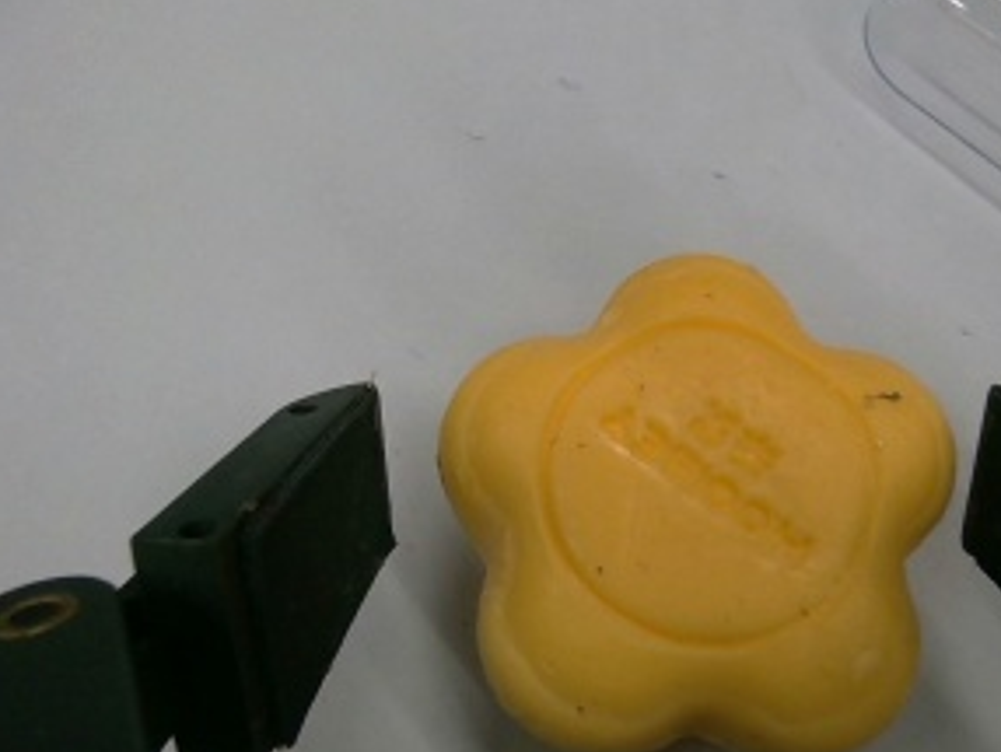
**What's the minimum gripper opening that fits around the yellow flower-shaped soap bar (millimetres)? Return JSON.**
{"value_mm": 57}

